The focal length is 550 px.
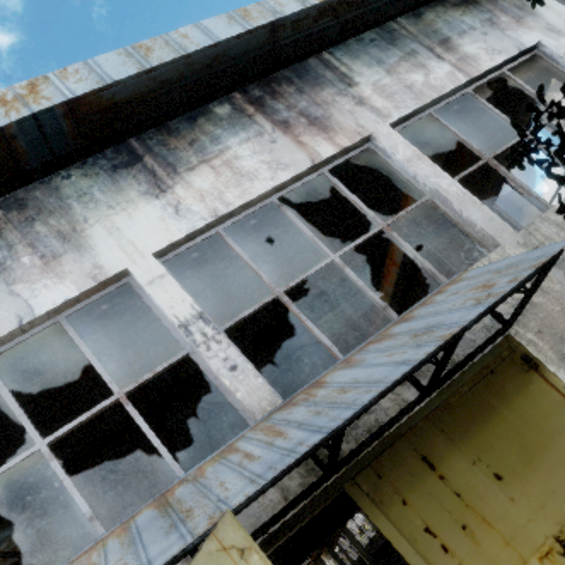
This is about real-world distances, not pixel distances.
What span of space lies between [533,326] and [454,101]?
4.52 meters

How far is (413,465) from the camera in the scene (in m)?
5.46

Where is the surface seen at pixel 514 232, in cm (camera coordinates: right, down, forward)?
(323, -66, 743)

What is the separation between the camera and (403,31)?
1008 cm

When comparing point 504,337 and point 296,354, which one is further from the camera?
point 296,354

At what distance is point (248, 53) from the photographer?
8.95m

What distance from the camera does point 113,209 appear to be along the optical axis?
25.0 feet

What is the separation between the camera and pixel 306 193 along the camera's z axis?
12198 millimetres

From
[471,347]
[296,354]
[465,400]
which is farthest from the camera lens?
[296,354]

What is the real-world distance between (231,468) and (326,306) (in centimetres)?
1219

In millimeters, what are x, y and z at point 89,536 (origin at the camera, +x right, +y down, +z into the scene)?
(-5943, 7952, 16695)

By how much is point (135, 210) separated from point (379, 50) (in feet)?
16.6

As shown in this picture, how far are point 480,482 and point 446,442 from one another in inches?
21.5

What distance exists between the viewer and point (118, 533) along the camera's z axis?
191 inches

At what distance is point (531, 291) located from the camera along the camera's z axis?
19.2 feet

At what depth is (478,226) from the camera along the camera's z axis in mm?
7525

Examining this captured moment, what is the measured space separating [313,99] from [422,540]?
6673 millimetres

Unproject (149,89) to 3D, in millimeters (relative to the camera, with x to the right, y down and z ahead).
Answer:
(-1749, -2545, 8323)

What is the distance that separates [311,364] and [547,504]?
14117 mm

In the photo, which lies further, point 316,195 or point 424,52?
point 316,195

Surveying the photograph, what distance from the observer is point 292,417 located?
5.09 m

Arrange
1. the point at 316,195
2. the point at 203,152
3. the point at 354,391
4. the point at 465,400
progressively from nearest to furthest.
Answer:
the point at 354,391
the point at 465,400
the point at 203,152
the point at 316,195

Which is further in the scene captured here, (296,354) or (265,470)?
(296,354)
